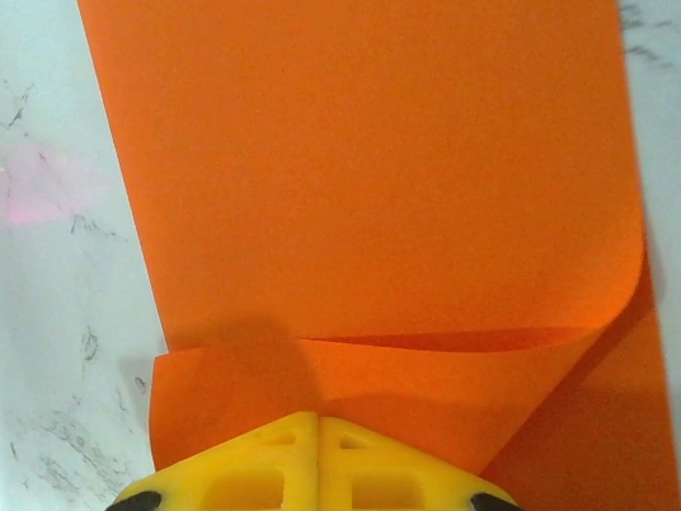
[INFO] camera range to the sheet at [367, 131]: 74 millimeters.
[INFO] camera range to the spot at pixel [151, 4]: 95 millimeters.
[INFO] camera range to the spot at pixel [156, 401]: 122 millimeters.
[INFO] camera range to the spot at pixel [309, 101]: 78 millimeters.
[INFO] camera range to the spot at pixel [106, 332]: 137 millimeters.
[INFO] camera range to the spot at pixel [239, 151]: 90 millimeters.
